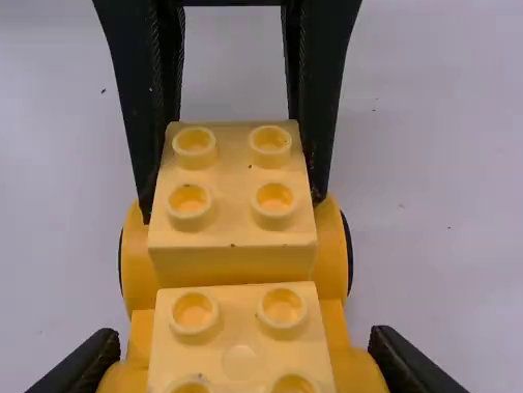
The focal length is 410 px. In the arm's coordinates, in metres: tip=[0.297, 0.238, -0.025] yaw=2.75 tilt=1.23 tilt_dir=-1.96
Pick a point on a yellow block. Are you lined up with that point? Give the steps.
Yellow block: pixel (241, 371)
Spot straight below the gripper: (251, 351)
Offset right in the picture ≈ -0.001 m
Offset up in the picture ≈ -0.013 m
Picture right, in the arm's axes = (cos(yaw), sin(yaw)) = (cos(2.75), sin(2.75)) = (-0.924, 0.382)
Picture up, in the arm's axes = (-sin(yaw), cos(yaw)) = (-0.382, -0.924)
Move = offset right · picture right + offset up · picture up = -0.001 · (-0.924, 0.382) + (-0.013) · (-0.382, -0.924) = (0.006, 0.012) m
Target = tip + move = (0.297, 0.238) + (0.006, 0.012) = (0.303, 0.250) m
Length of the move = √(0.006² + 0.012²) = 0.013 m
Lined up (within 0.02 m)? 0.013 < 0.02, so yes
